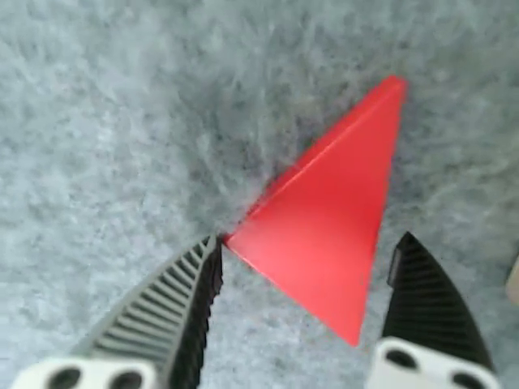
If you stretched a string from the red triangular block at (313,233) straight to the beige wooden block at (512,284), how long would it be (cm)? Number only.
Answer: 7.6
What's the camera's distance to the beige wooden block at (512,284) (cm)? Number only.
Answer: 12.9
